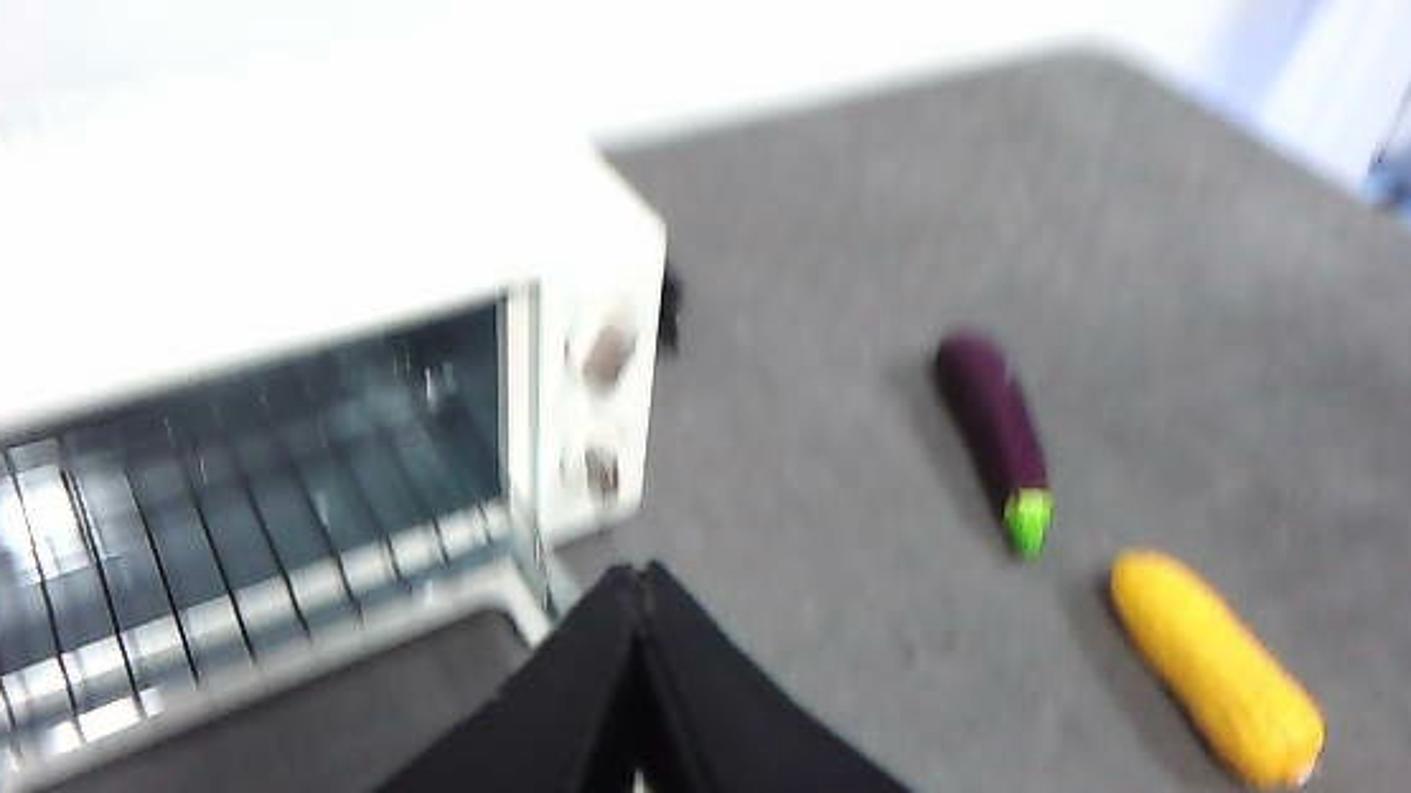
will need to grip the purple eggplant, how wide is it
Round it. 4 centimeters
